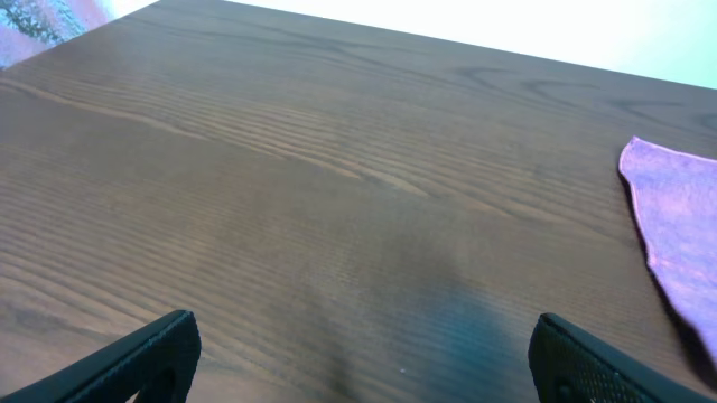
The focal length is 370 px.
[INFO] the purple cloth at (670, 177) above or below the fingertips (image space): above
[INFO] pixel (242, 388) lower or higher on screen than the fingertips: lower
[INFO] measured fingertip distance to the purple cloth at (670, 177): 40.8 centimeters
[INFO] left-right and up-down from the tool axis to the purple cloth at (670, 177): right: 30.7 centimeters, down: 6.3 centimeters
